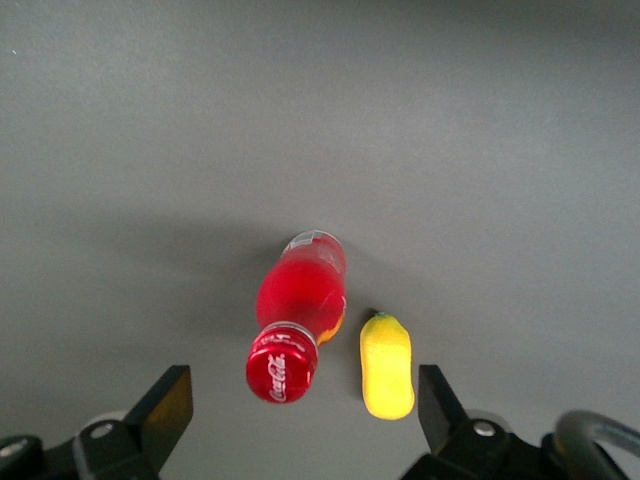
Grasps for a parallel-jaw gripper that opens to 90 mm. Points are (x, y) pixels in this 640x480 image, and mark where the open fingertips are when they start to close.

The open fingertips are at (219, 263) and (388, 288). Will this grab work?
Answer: No

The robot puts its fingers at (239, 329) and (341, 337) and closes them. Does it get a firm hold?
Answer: Yes

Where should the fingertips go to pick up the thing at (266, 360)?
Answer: [[236, 337], [344, 337]]

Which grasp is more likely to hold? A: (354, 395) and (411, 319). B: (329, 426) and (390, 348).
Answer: A

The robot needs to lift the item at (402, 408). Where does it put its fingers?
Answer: [[349, 357], [417, 358]]

